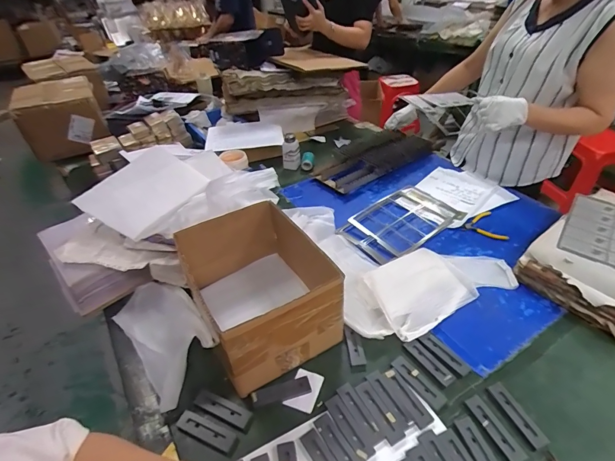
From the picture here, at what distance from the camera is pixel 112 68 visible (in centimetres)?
186.9

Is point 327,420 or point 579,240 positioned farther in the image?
point 579,240

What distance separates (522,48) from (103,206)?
48.17 inches

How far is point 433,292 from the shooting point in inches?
31.01

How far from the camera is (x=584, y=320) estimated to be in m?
0.738

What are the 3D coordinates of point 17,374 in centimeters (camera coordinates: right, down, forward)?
(-131.4, 65.5, 157.0)

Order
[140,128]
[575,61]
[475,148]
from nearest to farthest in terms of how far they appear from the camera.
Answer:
[575,61] → [475,148] → [140,128]

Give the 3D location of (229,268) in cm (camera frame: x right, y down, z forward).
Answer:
(-18.8, 9.1, 83.3)

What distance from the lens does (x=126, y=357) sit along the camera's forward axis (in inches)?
28.54

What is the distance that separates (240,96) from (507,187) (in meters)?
1.042

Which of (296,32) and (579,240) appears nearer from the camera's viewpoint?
(579,240)

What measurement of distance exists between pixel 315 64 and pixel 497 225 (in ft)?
3.207

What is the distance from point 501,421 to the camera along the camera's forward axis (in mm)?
588

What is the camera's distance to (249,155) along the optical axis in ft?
4.158

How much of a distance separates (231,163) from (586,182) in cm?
196.8

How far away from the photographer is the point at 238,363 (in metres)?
0.572

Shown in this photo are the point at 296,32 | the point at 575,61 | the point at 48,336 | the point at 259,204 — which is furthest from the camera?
the point at 48,336

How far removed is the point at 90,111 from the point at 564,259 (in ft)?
5.287

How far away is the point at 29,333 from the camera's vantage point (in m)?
1.686

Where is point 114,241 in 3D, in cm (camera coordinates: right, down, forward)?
(-46.7, 2.8, 83.6)

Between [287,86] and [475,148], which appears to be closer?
[475,148]

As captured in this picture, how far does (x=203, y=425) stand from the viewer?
610 millimetres

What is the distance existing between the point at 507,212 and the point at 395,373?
0.634 meters
